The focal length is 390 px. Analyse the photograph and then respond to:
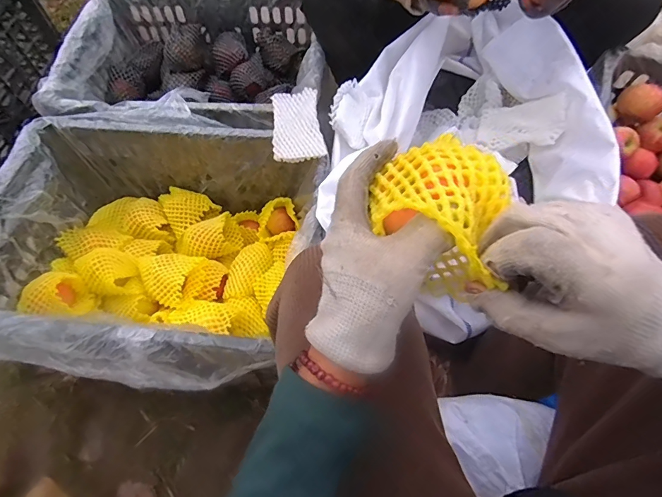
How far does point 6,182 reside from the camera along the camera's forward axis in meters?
0.563

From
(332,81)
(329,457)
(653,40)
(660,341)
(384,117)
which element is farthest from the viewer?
(653,40)

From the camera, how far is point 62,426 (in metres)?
0.680

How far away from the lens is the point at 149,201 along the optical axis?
728mm

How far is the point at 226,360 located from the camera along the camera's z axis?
0.485m

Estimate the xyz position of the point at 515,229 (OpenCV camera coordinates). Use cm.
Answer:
(9.5, -1.0, 20.9)

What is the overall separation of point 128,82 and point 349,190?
0.784 metres

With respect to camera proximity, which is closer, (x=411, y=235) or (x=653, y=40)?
(x=411, y=235)

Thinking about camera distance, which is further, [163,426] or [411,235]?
[163,426]

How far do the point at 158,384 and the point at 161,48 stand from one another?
0.716m

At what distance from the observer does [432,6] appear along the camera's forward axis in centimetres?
53.4

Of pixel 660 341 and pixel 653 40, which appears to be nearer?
pixel 660 341

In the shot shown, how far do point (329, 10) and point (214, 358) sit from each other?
0.578 m

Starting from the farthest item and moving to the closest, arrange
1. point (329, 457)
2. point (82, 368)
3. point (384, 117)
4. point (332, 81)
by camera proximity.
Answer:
1. point (332, 81)
2. point (384, 117)
3. point (82, 368)
4. point (329, 457)

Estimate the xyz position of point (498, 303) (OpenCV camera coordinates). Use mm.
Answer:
(90, 29, 220)

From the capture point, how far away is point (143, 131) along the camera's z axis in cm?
62.0

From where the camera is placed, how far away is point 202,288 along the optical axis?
655 millimetres

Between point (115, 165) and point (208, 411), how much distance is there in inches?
18.56

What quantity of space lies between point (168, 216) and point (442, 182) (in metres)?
0.600

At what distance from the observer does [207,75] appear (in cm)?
83.3

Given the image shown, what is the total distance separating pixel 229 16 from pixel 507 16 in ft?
1.853

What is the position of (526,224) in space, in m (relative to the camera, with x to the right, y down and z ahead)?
(0.099, -0.013, 0.206)

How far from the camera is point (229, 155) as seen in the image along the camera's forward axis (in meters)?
0.660
